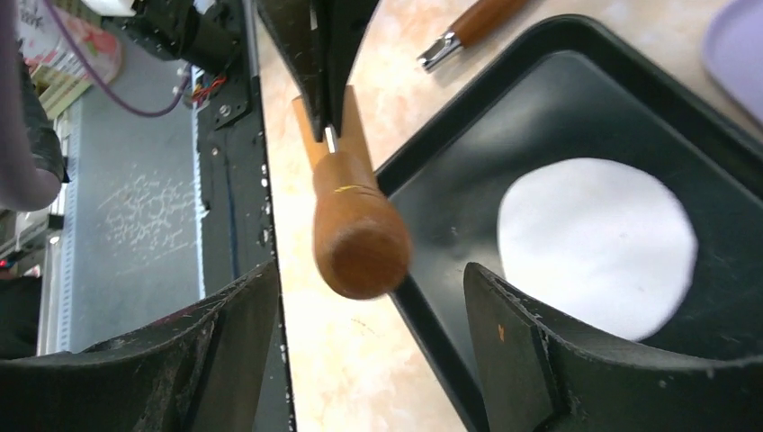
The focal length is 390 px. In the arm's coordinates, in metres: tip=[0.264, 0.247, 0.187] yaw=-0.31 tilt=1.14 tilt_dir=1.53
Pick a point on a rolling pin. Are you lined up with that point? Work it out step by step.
Rolling pin: at (361, 238)
Going straight down, the gripper lands at: (488, 285)
Error right in the picture ≈ 0.027 m, after correcting for the viewing angle (in raw pixels, the point is left of the landing spot)
Error up in the picture ≈ 0.004 m
Picture right, in the arm's axes = (cos(yaw), sin(yaw)) = (cos(-0.31), sin(-0.31)) = (0.952, -0.305)
Picture up, in the arm's axes = (-sin(yaw), cos(yaw)) = (0.305, 0.952)
Move = error right * picture right + error up * picture up = 0.027 * (0.952, -0.305) + 0.004 * (0.305, 0.952) = (0.027, -0.004) m
Goal = tip + move = (0.264, 0.247) + (0.027, -0.004) = (0.291, 0.243) m
Distance to move = sqrt(0.027^2 + (-0.004)^2) = 0.027 m
Lined up (within 0.02 m)? 0.027 >= 0.02, so no
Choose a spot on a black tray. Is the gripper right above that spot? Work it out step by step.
Black tray: at (570, 98)
Going straight down, the gripper lands at: (488, 285)
Error right in the picture ≈ 0.070 m
Error up in the picture ≈ 0.137 m
Picture right, in the arm's axes = (cos(yaw), sin(yaw)) = (cos(-0.31), sin(-0.31)) = (0.952, -0.305)
Picture up, in the arm's axes = (-sin(yaw), cos(yaw)) = (0.305, 0.952)
Move = error right * picture right + error up * picture up = 0.070 * (0.952, -0.305) + 0.137 * (0.305, 0.952) = (0.108, 0.109) m
Goal = tip + move = (0.264, 0.247) + (0.108, 0.109) = (0.372, 0.356) m
Distance to move = sqrt(0.108^2 + 0.109^2) = 0.153 m
Lined up (within 0.02 m)? 0.153 >= 0.02, so no
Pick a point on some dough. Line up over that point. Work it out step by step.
Dough: at (596, 240)
Going straight down, the gripper lands at: (488, 285)
Error right in the picture ≈ 0.076 m
Error up in the picture ≈ 0.028 m
Picture right, in the arm's axes = (cos(yaw), sin(yaw)) = (cos(-0.31), sin(-0.31)) = (0.952, -0.305)
Picture up, in the arm's axes = (-sin(yaw), cos(yaw)) = (0.305, 0.952)
Move = error right * picture right + error up * picture up = 0.076 * (0.952, -0.305) + 0.028 * (0.305, 0.952) = (0.081, 0.003) m
Goal = tip + move = (0.264, 0.247) + (0.081, 0.003) = (0.345, 0.250) m
Distance to move = sqrt(0.081^2 + 0.003^2) = 0.081 m
Already lined up (within 0.02 m)? 0.081 >= 0.02, so no
